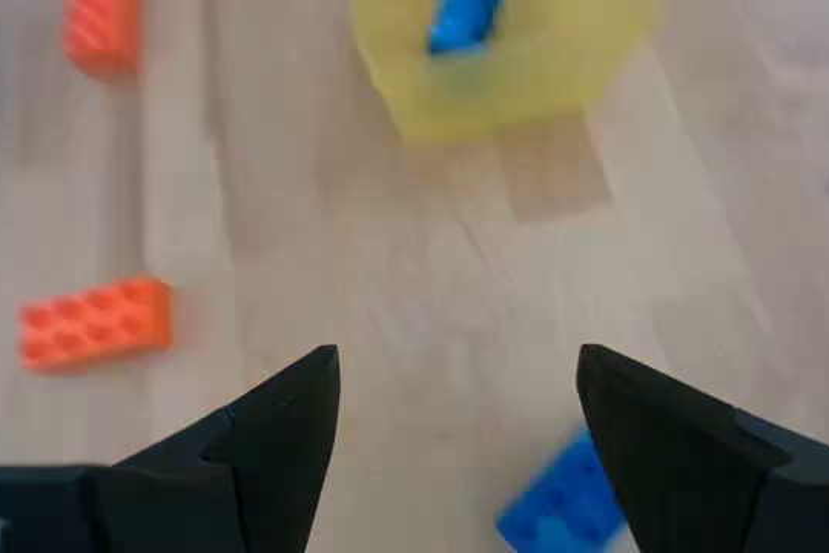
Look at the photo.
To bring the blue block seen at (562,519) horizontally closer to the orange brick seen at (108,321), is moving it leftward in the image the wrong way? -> no
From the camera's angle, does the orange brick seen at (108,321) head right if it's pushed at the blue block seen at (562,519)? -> yes
